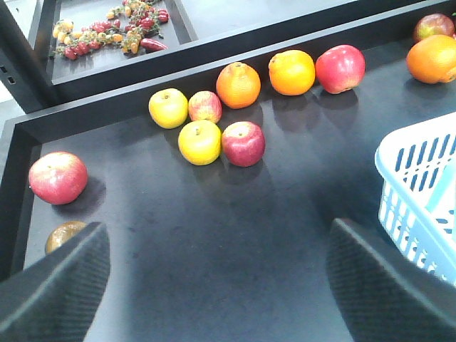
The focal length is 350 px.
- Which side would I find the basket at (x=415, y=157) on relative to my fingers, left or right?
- Right.
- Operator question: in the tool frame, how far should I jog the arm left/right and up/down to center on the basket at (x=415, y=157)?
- Right: 263 millimeters and down: 102 millimeters.
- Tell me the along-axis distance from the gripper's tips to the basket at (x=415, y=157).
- About 329 millimeters.
